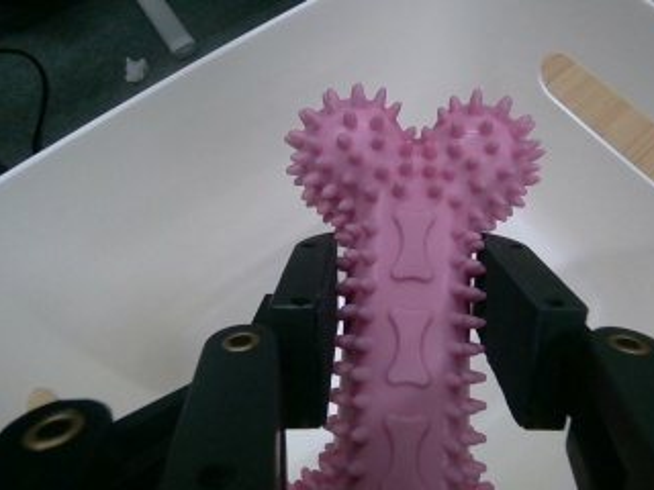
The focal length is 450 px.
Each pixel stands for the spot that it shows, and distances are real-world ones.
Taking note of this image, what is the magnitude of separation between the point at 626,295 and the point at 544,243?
0.171 ft

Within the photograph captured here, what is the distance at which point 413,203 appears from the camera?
0.080 metres

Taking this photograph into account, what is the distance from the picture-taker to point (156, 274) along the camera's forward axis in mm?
231

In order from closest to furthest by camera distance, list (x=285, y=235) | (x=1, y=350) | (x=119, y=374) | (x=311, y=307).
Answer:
(x=311, y=307) < (x=1, y=350) < (x=119, y=374) < (x=285, y=235)

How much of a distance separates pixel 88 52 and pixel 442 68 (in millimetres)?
1434

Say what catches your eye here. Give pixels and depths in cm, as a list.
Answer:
- white tub (115, 254): 20.5 cm
- pink spiky bone (411, 276): 7.6 cm

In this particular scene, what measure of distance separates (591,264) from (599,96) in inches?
5.58

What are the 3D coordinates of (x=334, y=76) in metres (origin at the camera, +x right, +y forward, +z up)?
(0.004, 0.201, 0.076)

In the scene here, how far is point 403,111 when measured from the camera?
24.6cm

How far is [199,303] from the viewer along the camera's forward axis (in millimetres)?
267

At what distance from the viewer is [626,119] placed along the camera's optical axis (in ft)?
0.963

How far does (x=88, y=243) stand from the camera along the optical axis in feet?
0.628

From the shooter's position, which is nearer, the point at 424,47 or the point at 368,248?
the point at 368,248

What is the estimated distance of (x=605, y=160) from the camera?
7.70 inches

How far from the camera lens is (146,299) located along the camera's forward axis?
23.7cm

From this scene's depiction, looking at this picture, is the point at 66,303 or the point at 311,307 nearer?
the point at 311,307

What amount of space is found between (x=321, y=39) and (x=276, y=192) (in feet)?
0.281

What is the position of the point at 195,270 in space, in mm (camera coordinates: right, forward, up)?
(-72, 250, -14)
